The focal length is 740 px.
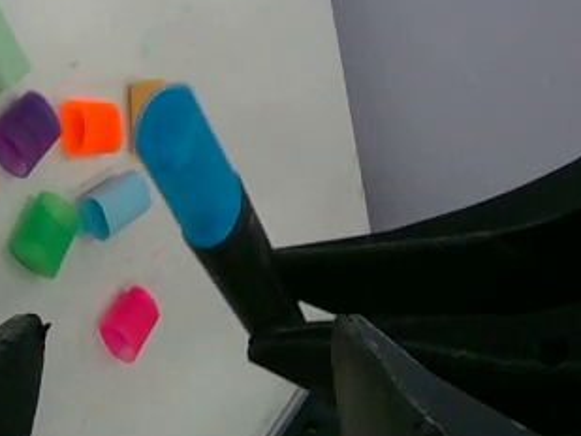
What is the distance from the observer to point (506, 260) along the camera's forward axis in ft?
0.726

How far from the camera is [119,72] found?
0.387 metres

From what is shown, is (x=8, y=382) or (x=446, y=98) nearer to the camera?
(x=8, y=382)

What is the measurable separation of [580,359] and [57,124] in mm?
236

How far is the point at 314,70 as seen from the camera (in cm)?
63.0

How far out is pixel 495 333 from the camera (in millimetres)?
199

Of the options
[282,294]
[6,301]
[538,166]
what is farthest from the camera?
[538,166]

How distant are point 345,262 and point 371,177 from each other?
562 mm

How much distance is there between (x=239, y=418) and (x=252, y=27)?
275 millimetres

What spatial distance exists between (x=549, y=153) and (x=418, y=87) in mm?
138

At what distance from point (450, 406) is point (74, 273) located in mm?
283

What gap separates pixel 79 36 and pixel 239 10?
17.9cm

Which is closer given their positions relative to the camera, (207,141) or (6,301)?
(207,141)

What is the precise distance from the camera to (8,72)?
294 mm

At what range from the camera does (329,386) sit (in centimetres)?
21.5

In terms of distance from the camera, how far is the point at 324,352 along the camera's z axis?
206 mm

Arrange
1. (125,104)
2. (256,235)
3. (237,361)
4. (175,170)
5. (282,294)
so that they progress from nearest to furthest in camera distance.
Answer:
1. (175,170)
2. (256,235)
3. (282,294)
4. (125,104)
5. (237,361)

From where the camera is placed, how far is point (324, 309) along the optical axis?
23.7 centimetres

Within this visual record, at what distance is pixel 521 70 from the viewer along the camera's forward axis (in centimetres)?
68.5

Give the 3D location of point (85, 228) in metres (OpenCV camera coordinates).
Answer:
(-0.101, 0.005, 0.356)

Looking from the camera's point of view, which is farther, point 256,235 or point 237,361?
point 237,361

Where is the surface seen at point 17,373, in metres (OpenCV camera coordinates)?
(-0.046, 0.026, 0.122)

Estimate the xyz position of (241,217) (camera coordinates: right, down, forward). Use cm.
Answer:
(-1.2, 0.0, 17.9)
